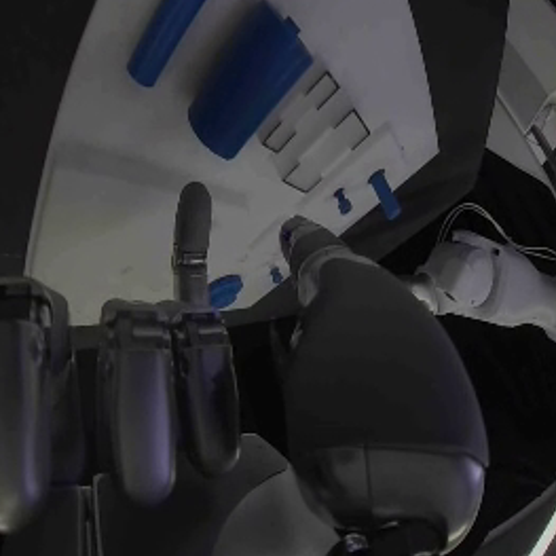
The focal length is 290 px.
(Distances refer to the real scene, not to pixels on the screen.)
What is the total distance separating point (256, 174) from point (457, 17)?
0.612 feet

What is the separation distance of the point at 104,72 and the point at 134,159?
0.161ft

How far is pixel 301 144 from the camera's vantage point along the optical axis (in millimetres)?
188

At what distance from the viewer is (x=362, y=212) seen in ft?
1.286

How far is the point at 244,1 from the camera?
98 mm

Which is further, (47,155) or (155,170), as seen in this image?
(155,170)

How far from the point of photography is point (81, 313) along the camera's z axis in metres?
0.246

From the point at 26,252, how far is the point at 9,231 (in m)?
0.022

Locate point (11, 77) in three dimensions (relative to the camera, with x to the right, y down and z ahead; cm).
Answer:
(-10.7, -6.7, 7.2)

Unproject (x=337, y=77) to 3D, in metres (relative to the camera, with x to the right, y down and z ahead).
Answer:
(0.039, -0.098, 0.158)

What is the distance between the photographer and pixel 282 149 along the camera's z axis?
186mm

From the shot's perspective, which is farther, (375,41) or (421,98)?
(421,98)

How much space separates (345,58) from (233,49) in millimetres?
76

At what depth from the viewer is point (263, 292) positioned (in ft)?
1.547

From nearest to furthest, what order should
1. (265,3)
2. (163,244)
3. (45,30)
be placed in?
(45,30), (265,3), (163,244)

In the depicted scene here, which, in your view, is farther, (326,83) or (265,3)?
(326,83)

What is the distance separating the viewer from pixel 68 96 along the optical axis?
9.2 cm

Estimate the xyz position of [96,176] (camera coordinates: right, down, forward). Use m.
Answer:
(-0.099, -0.045, 0.132)

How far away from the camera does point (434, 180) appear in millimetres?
443

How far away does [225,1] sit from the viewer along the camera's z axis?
9.5 cm

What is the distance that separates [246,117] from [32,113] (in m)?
0.100

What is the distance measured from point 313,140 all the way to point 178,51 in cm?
10.8

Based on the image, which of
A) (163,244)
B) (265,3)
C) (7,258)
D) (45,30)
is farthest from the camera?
(163,244)
